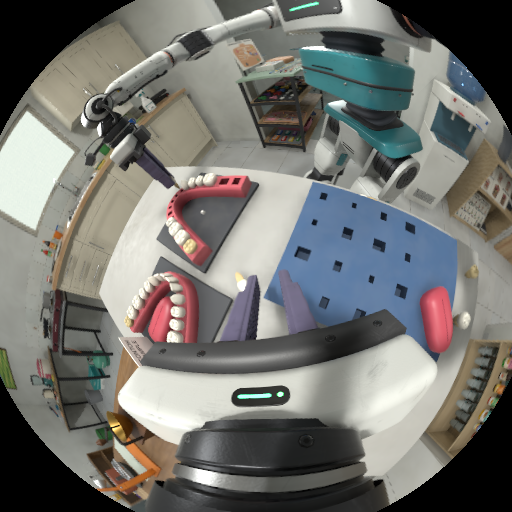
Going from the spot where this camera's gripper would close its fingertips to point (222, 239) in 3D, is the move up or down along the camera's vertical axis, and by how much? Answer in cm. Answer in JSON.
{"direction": "up", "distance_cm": 6.6}

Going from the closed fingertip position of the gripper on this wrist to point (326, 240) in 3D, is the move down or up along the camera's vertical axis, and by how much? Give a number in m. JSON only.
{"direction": "up", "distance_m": 0.057}

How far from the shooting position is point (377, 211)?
0.835 ft

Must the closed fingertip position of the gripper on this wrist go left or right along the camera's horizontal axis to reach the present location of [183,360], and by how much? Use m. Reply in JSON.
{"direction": "left", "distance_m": 0.050}

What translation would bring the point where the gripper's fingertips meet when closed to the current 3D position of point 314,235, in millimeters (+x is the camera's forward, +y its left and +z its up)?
(73, -84, 66)

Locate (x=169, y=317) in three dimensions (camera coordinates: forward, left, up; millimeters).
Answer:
(304, 178, -127)

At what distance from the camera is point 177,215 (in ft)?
1.26

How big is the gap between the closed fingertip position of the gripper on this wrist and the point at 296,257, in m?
0.09

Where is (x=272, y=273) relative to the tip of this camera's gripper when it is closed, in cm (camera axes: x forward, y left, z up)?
(10.8, -1.4, -0.1)

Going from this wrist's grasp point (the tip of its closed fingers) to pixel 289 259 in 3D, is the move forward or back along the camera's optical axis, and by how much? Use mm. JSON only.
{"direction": "forward", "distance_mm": 73}

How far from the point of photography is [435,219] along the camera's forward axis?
822mm

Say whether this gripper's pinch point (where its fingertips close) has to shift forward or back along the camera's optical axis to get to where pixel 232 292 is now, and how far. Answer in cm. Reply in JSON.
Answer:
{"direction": "forward", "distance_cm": 11.9}

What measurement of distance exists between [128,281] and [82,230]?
112.5 cm

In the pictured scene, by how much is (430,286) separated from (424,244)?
7.9cm

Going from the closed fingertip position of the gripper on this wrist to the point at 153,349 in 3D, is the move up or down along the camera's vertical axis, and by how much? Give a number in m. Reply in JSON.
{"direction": "down", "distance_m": 0.020}

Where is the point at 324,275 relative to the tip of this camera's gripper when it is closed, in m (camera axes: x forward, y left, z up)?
(0.048, -0.092, 0.000)

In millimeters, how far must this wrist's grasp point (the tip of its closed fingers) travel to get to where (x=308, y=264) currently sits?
94

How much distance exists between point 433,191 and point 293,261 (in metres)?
1.42

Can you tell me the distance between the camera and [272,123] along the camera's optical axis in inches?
48.46

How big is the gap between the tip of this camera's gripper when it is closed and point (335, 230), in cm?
15.6
